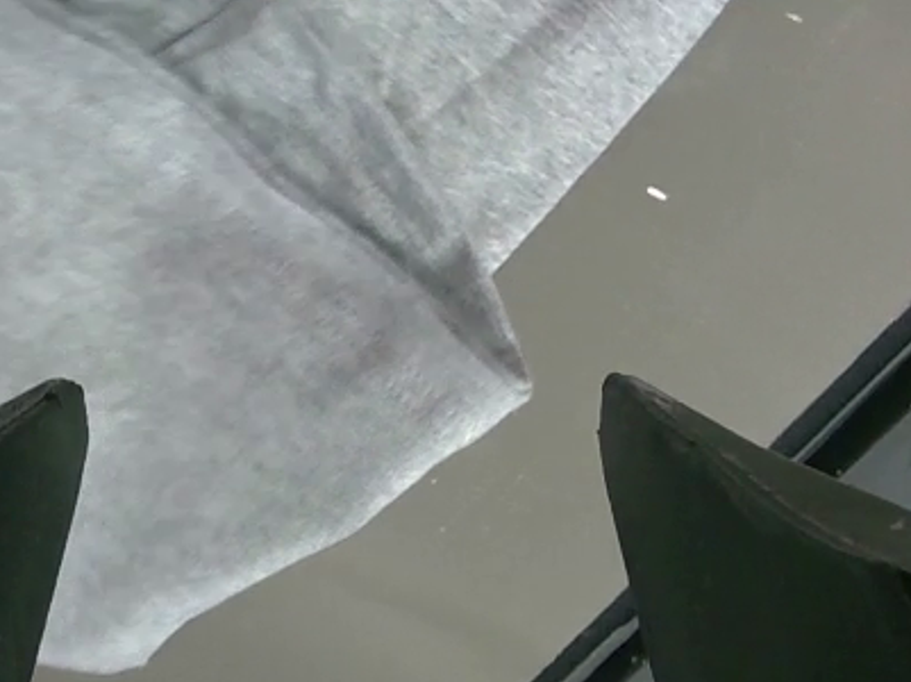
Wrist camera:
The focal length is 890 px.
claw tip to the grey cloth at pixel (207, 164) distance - 8.9 cm
